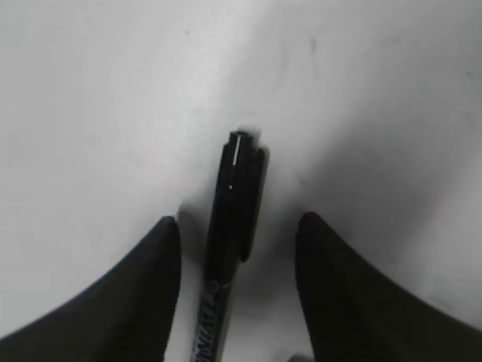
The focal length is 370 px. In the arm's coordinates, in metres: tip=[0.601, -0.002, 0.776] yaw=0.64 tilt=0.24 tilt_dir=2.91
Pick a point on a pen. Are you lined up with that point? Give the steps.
Pen: pixel (239, 189)
Where the gripper would land: (238, 245)
Error right in the image ≈ 0.002 m
Error up in the image ≈ 0.023 m
Image right, in the arm's axes = (cos(yaw), sin(yaw)) = (cos(0.64), sin(0.64)) = (0.802, 0.597)
Image up, in the arm's axes = (-sin(yaw), cos(yaw)) = (-0.597, 0.802)
Move = error right × image right + error up × image up = 0.002 × (0.802, 0.597) + 0.023 × (-0.597, 0.802) = (-0.012, 0.020) m
Target = tip + move = (0.601, -0.002) + (-0.012, 0.020) = (0.589, 0.018) m
Distance to move = √((-0.012)² + 0.020²) = 0.023 m
Lined up (within 0.02 m)? 0.023 ≥ 0.02, so no
